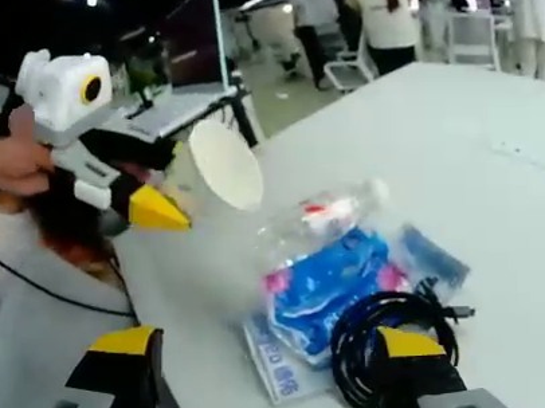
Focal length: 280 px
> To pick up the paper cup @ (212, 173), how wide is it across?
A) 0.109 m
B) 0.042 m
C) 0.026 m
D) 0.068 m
D) 0.068 m
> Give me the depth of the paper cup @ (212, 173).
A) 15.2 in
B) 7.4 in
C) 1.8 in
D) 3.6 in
B) 7.4 in
